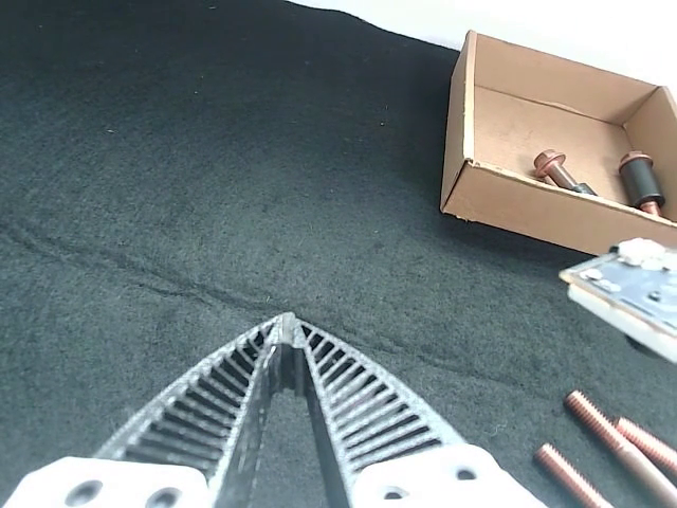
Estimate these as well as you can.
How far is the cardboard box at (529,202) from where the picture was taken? 0.253 meters
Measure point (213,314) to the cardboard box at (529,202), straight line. 0.170 meters
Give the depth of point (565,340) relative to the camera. 0.238 meters
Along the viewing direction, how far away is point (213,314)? 0.208 meters
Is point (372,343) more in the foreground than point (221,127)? Yes
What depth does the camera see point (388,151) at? 0.299 meters
